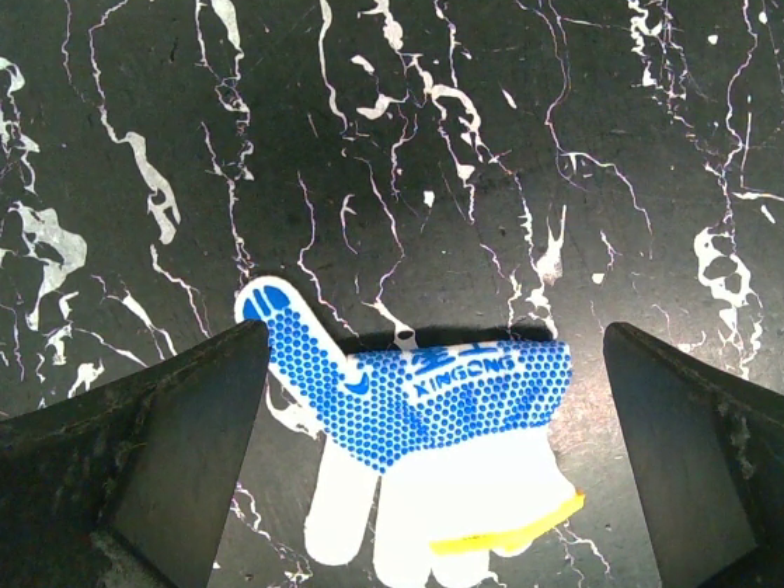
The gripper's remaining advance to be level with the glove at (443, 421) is 2.3 centimeters.
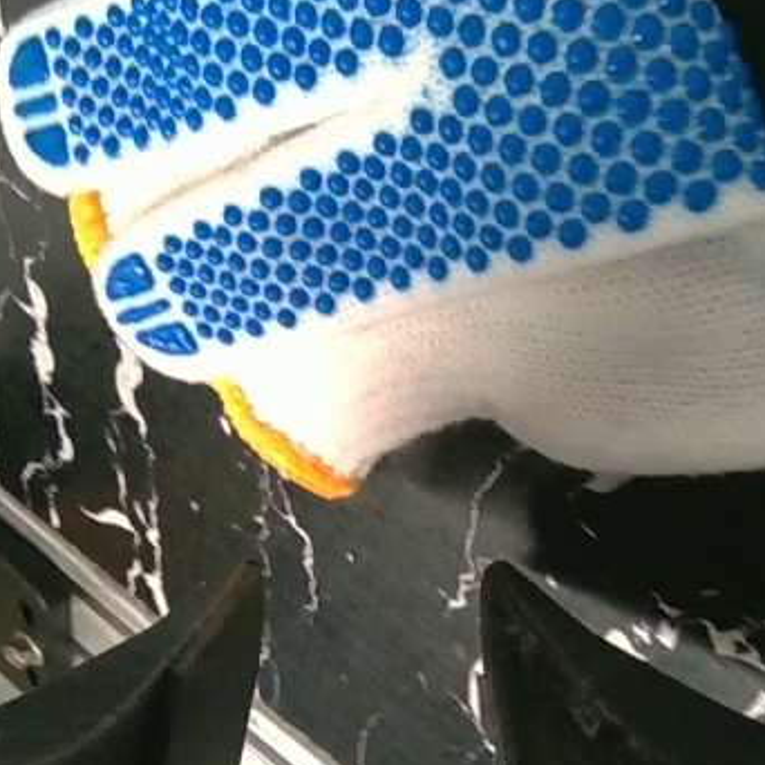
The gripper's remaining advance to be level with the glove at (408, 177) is 1.8 centimeters.
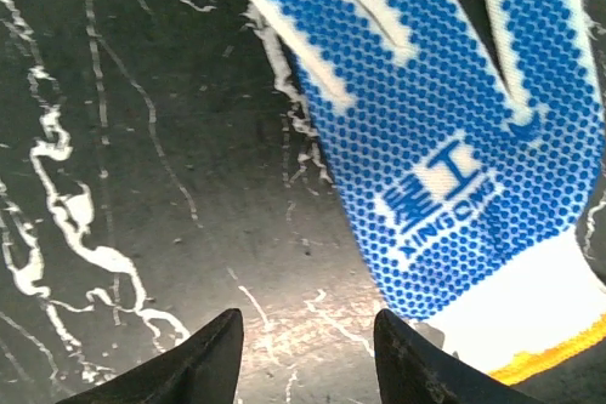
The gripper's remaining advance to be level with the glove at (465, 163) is 6.4 centimeters.
